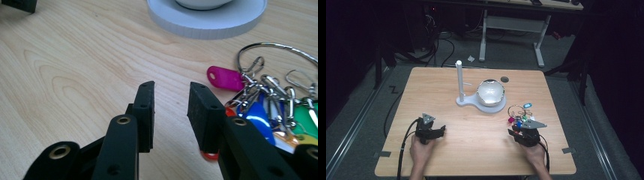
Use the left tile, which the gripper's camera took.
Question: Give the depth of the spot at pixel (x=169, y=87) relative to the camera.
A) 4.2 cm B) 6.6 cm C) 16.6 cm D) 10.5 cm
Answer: C

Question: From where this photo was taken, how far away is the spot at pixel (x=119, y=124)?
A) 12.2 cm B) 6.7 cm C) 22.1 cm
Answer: B

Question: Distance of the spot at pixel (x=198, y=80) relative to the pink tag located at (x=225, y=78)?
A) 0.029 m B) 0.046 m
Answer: A

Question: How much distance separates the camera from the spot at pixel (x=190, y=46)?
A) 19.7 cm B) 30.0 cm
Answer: A

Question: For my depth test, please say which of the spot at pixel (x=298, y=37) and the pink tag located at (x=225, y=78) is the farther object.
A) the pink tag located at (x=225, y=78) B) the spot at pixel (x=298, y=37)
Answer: B

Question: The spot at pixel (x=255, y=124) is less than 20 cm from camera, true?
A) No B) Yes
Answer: B

